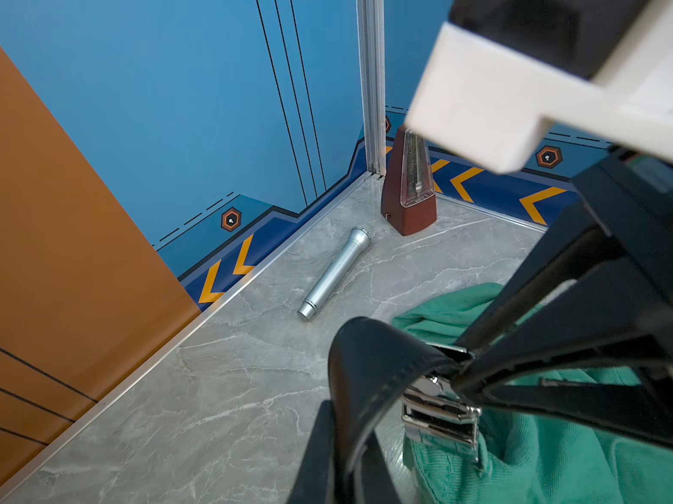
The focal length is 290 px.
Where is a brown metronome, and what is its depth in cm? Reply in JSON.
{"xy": [408, 195], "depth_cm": 59.1}
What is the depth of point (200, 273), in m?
0.549
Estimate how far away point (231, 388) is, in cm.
44.8
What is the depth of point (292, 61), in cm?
54.8
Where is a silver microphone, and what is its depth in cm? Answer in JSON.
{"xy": [360, 239], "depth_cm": 58.6}
